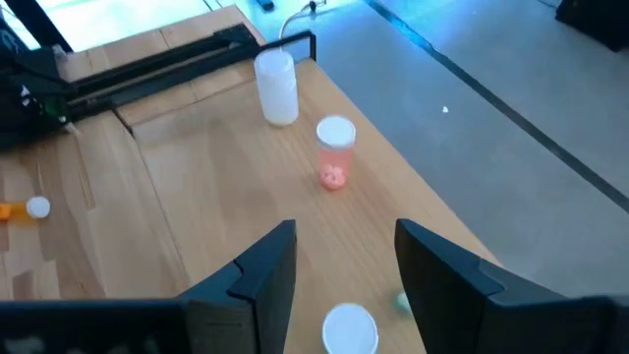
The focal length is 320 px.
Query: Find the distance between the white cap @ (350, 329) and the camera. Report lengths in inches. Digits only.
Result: 5.9
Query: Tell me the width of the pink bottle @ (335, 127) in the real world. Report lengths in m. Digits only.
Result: 0.023
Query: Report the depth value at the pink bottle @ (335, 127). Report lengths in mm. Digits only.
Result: 219
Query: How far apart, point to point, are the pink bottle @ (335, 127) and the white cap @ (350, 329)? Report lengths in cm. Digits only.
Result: 12.7
